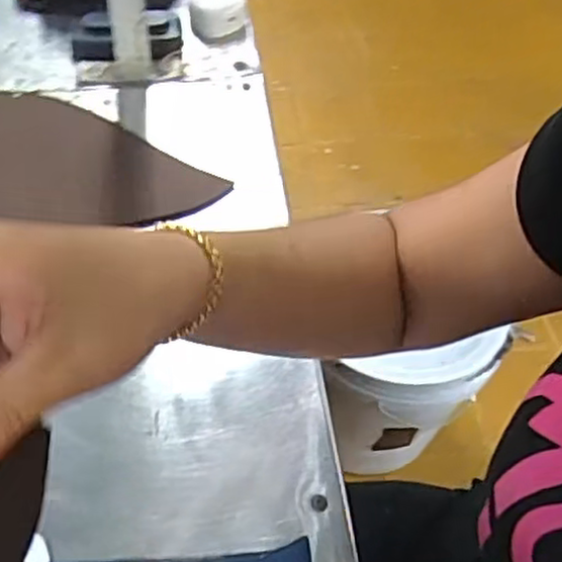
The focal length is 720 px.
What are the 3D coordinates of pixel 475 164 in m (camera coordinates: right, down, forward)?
(0.445, -0.268, 1.784)

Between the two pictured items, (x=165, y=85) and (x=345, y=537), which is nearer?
(x=345, y=537)

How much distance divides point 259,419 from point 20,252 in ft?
1.006

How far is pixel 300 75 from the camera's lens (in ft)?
6.022

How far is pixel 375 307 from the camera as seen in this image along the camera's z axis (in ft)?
1.261

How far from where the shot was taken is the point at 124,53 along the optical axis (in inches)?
25.95

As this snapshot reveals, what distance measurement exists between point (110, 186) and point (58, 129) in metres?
0.071

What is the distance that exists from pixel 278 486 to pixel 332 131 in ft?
4.675

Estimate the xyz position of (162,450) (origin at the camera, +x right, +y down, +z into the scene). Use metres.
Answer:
(-0.080, 0.113, 0.461)

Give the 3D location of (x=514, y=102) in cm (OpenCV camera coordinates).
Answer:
(56.6, -43.5, 190.5)

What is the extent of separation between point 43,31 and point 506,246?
539mm

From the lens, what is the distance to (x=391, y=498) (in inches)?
25.44

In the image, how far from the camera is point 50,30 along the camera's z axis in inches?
28.14

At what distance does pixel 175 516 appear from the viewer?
43.7 cm

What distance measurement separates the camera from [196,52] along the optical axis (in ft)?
2.329

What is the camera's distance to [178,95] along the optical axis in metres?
0.677

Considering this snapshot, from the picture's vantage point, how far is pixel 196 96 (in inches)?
26.77

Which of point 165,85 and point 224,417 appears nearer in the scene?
point 224,417

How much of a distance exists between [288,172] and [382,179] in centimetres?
22.0

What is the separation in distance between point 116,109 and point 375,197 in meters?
1.095
